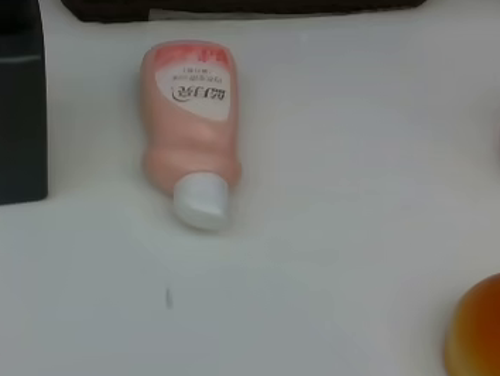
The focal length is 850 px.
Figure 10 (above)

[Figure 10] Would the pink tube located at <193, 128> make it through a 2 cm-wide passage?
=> No
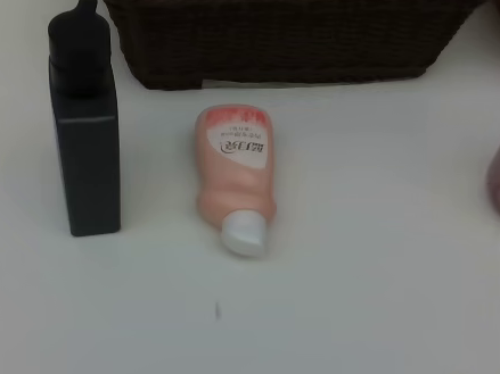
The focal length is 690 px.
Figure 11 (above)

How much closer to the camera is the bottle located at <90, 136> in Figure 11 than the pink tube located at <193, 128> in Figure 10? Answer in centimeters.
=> 6.9 cm
